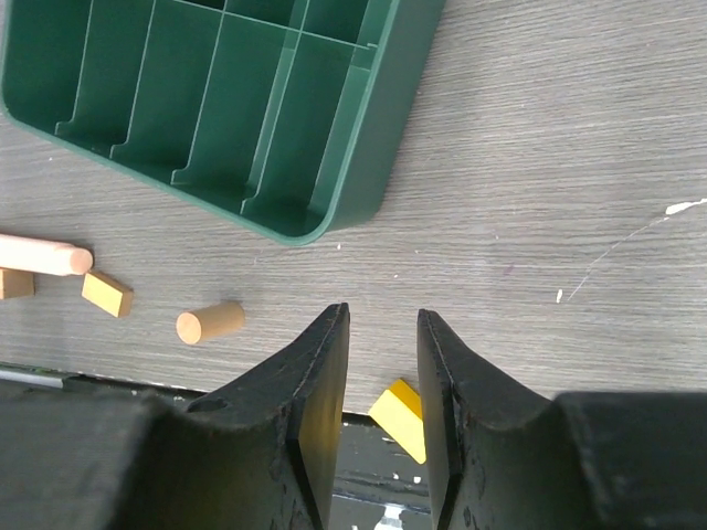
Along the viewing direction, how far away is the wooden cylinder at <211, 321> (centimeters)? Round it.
Around 37 centimeters
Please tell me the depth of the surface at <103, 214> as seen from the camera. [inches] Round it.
Around 18 inches
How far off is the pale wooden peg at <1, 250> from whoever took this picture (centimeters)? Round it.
Around 49 centimeters
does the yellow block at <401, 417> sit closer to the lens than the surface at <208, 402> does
No
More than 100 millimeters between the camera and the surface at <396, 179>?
Yes
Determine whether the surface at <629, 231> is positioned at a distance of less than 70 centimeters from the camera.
Yes
